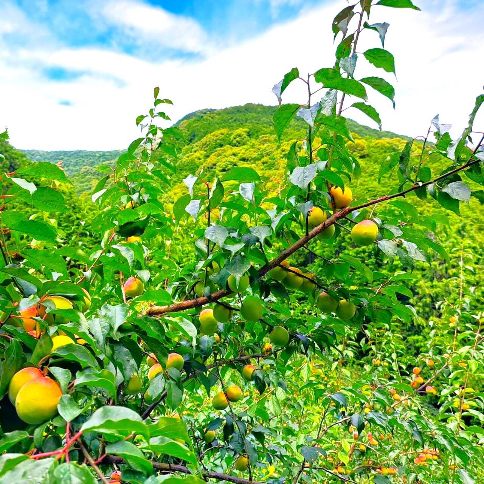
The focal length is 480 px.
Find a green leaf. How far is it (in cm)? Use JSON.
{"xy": [115, 421], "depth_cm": 42.5}
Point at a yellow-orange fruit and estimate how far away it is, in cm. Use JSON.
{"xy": [38, 400], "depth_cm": 54.0}
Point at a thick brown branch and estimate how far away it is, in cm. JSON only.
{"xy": [301, 244], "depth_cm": 81.0}
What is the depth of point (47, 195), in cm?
71.0
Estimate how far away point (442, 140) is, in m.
0.782
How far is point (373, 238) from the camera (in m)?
0.824
